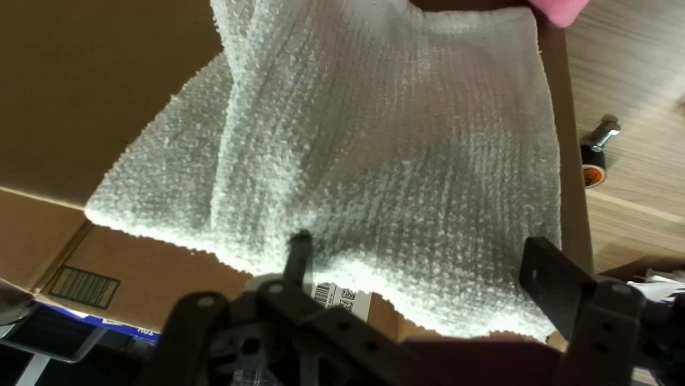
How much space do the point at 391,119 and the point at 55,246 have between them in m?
0.52

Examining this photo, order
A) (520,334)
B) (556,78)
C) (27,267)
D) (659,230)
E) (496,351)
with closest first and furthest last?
(496,351) → (520,334) → (556,78) → (27,267) → (659,230)

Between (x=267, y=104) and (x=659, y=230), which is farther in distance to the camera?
(x=659, y=230)

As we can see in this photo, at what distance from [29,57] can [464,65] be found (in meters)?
0.23

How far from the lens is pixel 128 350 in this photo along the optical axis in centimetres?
245.5

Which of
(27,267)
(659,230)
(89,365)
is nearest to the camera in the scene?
(27,267)

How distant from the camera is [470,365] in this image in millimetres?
87

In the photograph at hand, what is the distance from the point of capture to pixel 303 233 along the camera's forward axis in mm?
153

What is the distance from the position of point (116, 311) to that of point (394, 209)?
1.492ft

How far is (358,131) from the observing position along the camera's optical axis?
0.17 m

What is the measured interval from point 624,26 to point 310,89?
29.4 cm

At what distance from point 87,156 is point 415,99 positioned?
155mm

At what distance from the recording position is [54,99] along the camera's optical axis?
0.642ft

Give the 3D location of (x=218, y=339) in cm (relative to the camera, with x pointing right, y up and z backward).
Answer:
(-3.2, -3.7, -10.0)

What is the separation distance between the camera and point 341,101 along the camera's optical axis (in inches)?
6.99

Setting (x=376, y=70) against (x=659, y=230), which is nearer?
(x=376, y=70)

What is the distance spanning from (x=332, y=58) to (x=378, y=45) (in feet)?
0.10

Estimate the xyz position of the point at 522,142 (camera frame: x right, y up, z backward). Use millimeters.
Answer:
(81, 24, -179)

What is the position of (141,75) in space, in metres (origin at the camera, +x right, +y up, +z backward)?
(-0.109, 0.065, -0.211)

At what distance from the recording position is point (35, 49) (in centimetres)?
21.0

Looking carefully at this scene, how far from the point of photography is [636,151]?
0.42 metres

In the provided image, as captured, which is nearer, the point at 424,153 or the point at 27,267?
the point at 424,153

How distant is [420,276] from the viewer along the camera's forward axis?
0.15 metres
